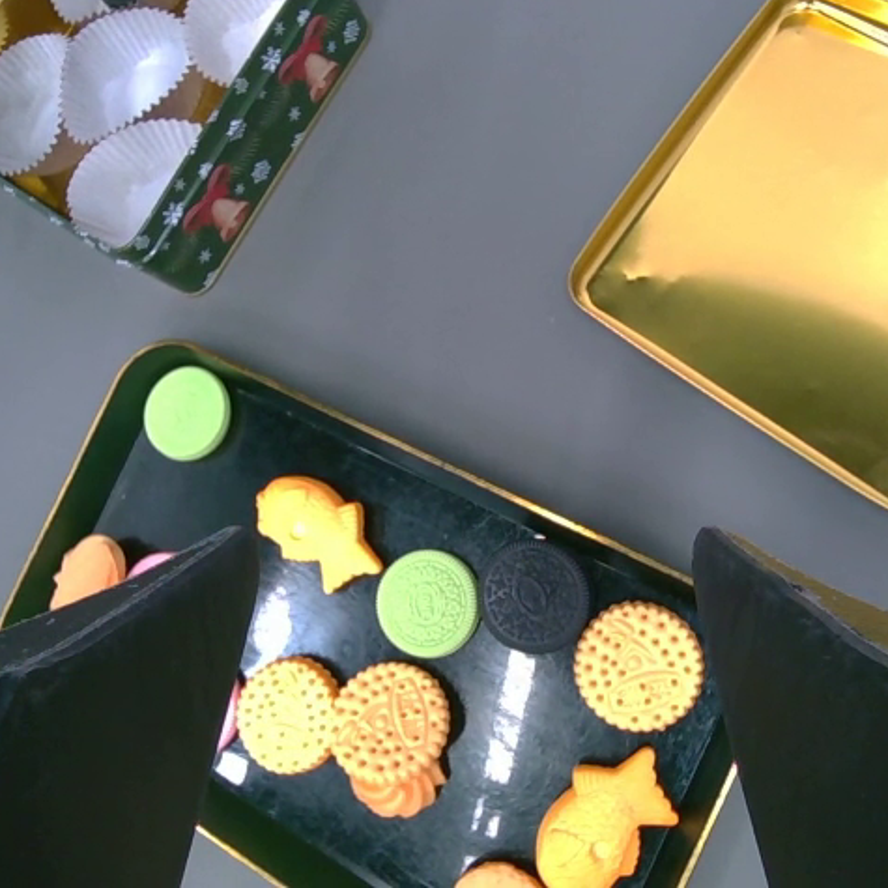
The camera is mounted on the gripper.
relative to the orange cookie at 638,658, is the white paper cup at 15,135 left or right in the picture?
left
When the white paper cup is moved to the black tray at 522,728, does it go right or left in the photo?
right
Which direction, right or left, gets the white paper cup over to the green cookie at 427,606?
right
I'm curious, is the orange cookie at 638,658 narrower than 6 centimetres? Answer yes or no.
yes
